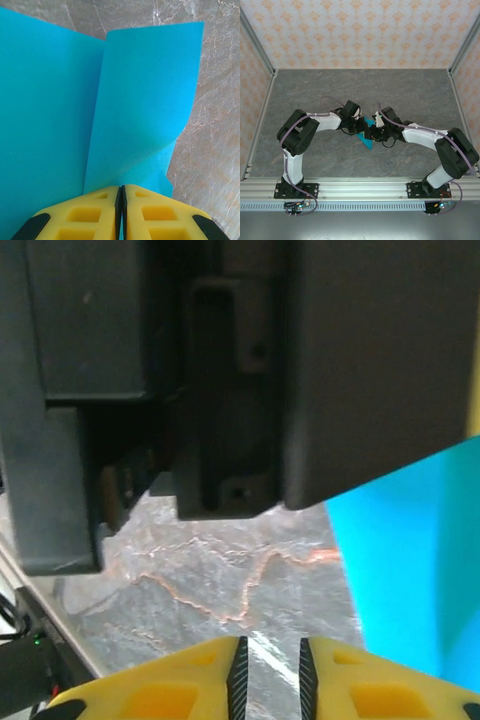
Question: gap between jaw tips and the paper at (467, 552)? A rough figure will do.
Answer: 0.06 meters.

